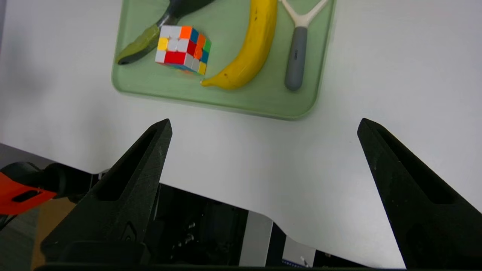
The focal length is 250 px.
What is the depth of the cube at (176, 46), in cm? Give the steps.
Physical size ≈ 7.7 cm
Edge pixels: (157, 43), (209, 52)
Size in the image = √((209 − 157)² + (52 − 43)²) = 53 px
Depth = focal length × physical size ÷ size in the image = 250 × 7.7 ÷ 53 = 36.3 cm
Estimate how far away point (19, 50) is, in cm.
59.2
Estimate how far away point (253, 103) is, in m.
0.362
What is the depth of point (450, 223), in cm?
6.5
